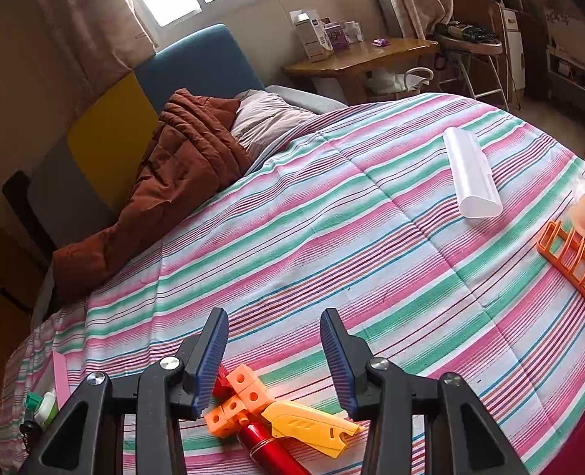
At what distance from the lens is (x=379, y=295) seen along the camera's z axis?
0.216 metres

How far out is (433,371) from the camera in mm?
153

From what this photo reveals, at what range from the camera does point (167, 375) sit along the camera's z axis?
0.211ft

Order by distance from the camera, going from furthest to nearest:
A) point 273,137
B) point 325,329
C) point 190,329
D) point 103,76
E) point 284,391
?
1. point 103,76
2. point 273,137
3. point 190,329
4. point 284,391
5. point 325,329

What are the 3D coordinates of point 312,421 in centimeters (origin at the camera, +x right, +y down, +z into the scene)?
(1.6, 12.4, 14.0)

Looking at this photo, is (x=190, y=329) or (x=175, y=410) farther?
(x=190, y=329)

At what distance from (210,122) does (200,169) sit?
136 millimetres

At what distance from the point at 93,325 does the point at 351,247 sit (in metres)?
0.413

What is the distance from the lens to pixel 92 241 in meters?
0.385

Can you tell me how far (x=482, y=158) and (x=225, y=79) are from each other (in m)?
0.831

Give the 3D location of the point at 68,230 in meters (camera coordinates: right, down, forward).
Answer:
(-0.960, -0.039, 0.791)

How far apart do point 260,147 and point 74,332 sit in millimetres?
535

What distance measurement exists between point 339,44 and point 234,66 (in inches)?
20.33

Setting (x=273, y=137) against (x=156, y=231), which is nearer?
(x=156, y=231)

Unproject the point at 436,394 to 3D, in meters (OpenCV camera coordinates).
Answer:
(0.051, 0.053, 0.066)

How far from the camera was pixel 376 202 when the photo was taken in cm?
28.8

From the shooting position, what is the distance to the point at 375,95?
2.674 ft

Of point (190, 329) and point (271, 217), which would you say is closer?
point (190, 329)

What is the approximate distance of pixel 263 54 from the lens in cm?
96.8

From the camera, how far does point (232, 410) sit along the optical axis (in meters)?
0.165

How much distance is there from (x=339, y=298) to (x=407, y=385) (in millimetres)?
163

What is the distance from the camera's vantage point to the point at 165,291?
319 millimetres

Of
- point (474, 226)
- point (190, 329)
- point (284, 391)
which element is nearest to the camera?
point (284, 391)
